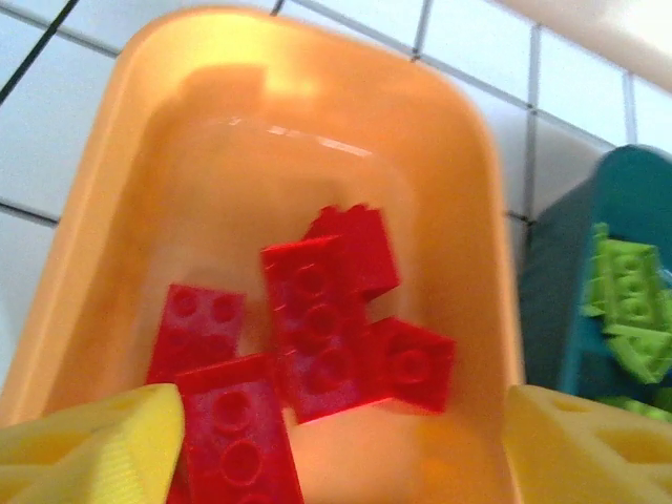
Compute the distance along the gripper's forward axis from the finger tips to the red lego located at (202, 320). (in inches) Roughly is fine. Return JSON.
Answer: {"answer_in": 3}
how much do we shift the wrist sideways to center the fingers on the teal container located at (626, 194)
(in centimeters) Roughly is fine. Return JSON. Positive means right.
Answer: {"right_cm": 18}
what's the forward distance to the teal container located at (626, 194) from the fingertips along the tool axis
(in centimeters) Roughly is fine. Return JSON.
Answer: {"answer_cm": 18}
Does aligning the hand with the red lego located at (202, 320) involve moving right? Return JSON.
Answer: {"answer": false}
